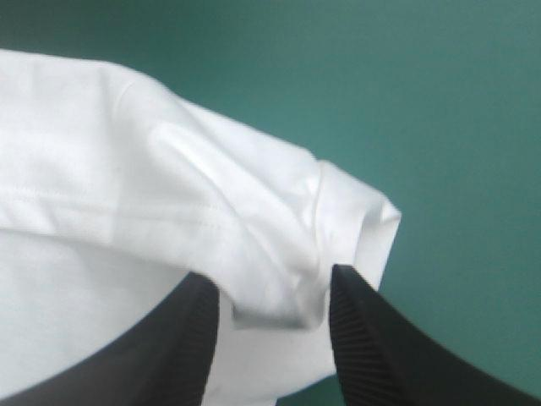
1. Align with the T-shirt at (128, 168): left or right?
left
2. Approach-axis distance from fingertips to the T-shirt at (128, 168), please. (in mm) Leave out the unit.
64
